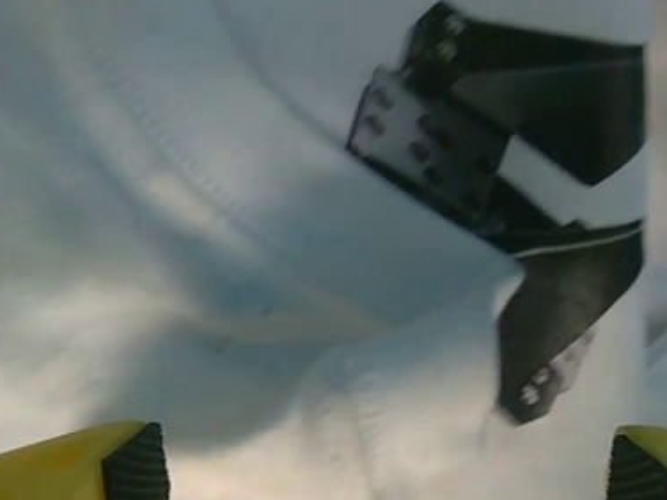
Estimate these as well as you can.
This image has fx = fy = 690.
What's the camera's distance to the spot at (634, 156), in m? approx. 0.119 meters
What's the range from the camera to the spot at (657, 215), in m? approx. 0.149 meters
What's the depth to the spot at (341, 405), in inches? approx. 5.0 inches
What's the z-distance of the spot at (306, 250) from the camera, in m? approx. 0.131 meters
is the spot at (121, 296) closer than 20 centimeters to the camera yes
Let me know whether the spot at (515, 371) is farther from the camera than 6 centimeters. yes
